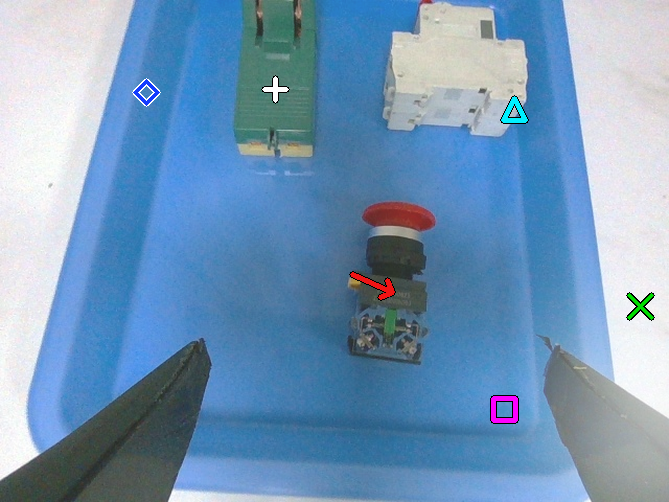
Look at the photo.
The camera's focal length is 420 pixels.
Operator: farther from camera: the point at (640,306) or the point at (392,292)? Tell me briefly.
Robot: the point at (640,306)
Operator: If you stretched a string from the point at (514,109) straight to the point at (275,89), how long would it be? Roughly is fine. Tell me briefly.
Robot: About 0.13m, straight-line.
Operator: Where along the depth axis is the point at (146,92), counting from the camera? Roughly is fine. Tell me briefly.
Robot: Approximately 0.23m.
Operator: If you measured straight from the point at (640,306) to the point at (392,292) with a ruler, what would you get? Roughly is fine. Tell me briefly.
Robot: Best guess: 0.15m.
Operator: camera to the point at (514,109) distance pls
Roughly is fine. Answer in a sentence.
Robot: It's roughly 0.23m from the lens.
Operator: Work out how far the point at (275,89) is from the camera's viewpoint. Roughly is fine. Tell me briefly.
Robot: 0.23m or so.
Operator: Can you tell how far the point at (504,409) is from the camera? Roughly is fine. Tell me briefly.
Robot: Depth: 0.21m.
